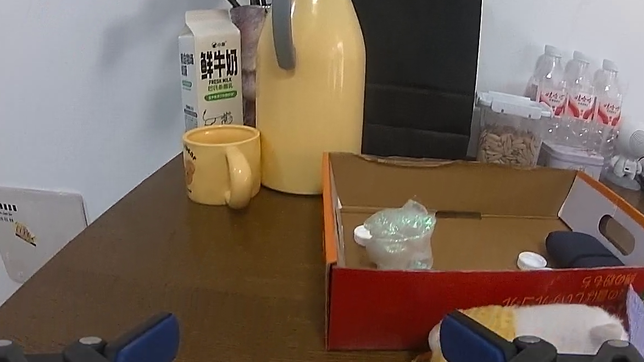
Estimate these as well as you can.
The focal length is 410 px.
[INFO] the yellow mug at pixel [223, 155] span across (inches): 3.6
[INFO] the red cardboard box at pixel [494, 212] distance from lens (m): 0.465
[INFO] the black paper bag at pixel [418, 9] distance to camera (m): 0.524
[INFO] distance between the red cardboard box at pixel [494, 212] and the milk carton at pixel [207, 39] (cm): 44.0
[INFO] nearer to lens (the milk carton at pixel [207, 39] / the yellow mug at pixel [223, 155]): yellow mug
